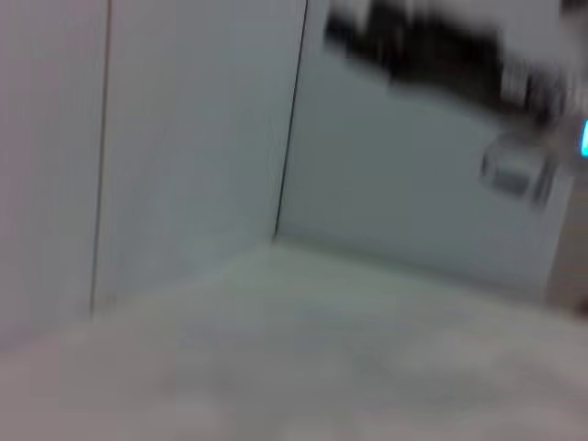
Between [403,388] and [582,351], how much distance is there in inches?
9.54

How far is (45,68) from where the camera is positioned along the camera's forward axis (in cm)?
39.2

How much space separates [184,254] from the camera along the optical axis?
1.997 ft

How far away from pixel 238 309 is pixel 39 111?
0.799 feet

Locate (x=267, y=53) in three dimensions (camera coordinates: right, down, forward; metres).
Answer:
(-0.025, -0.211, 0.698)

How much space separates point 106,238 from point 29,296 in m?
0.084

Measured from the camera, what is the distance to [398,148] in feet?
2.504

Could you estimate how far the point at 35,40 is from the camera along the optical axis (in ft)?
1.245

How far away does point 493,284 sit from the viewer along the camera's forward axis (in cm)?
73.1

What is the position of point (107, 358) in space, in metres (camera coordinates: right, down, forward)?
(-0.132, 0.100, 0.415)

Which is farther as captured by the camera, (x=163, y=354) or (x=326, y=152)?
(x=326, y=152)

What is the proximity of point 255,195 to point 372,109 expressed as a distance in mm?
199

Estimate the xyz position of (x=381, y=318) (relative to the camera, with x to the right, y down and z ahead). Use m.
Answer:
(0.094, 0.096, 0.561)

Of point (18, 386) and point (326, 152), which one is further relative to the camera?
point (326, 152)

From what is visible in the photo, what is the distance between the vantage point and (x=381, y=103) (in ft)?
2.497

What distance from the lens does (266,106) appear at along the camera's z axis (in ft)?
2.372

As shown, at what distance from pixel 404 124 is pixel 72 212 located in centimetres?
46.9

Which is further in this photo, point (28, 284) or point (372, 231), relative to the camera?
point (372, 231)

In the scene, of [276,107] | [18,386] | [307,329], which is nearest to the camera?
[18,386]

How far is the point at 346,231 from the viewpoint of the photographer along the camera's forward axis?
0.807 m

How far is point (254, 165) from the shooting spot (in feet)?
2.356

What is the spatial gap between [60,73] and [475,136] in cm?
51.7

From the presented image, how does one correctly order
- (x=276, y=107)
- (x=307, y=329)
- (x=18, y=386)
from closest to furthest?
(x=18, y=386) < (x=307, y=329) < (x=276, y=107)
